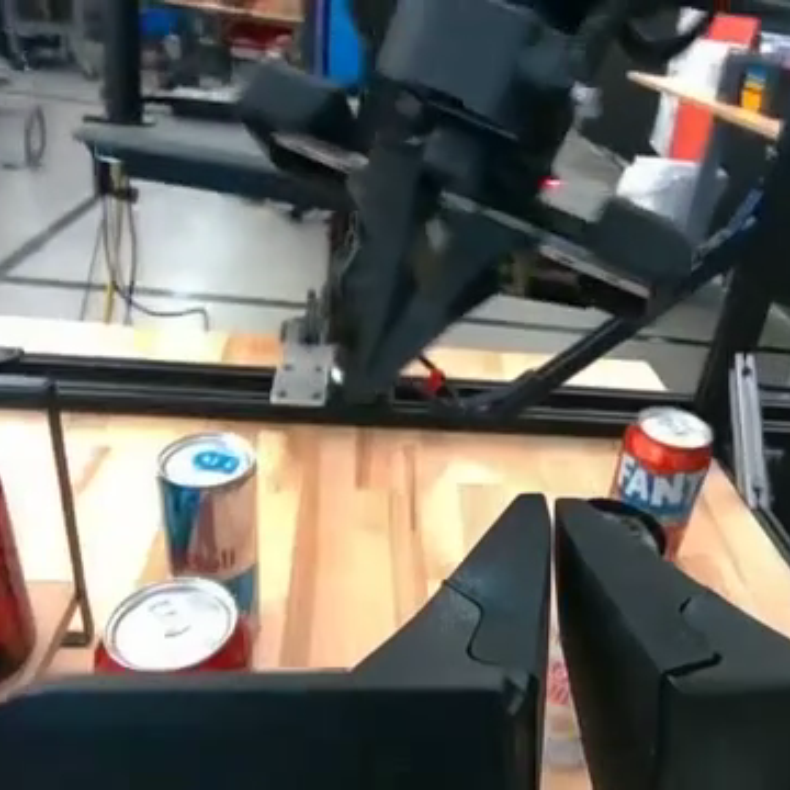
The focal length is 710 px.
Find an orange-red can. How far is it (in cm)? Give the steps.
Pixel: (661, 466)
Endpoints: (620, 460), (697, 491)
Size in pixels = sqrt((697 - 620)^2 + (491 - 460)^2) = 83 px
Actual size ≈ 6.0 cm
Distance = focal length * actual size / size in pixels = 710 * 6.0 / 83 = 51.3 cm
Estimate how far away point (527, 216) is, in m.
0.270
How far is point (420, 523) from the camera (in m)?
0.578
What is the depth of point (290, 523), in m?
0.556
